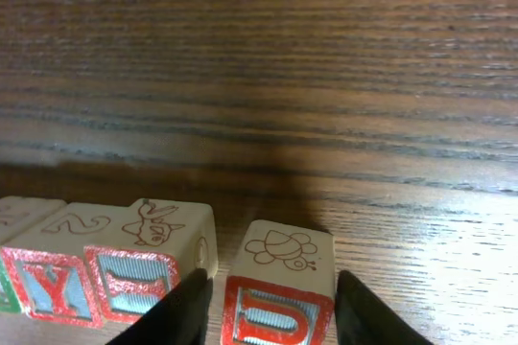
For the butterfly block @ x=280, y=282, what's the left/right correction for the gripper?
Right: 0.3 centimetres
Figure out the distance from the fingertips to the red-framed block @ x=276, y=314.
1.0 centimetres
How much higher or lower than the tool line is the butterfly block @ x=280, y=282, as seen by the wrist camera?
Up: 0.9 centimetres
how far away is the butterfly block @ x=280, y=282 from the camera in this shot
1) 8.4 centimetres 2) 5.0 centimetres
1
